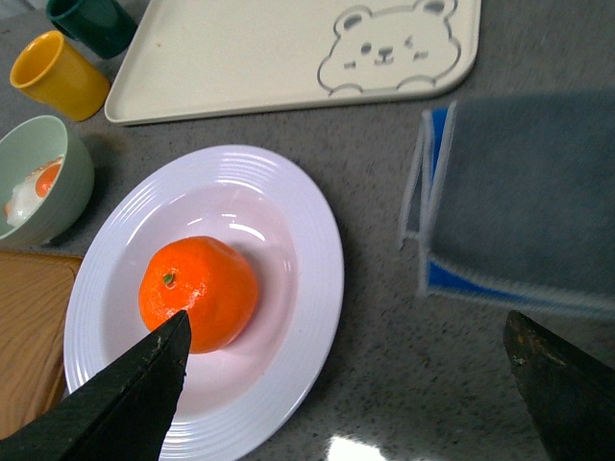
Q1. what's the side-to-side gap from the fingers to the plate at column 312, row 260
A1. left: 0.5 centimetres

Q2. Along the approach direction, how far is the plate at column 312, row 260 past the fingertips?
A2. 11.8 centimetres

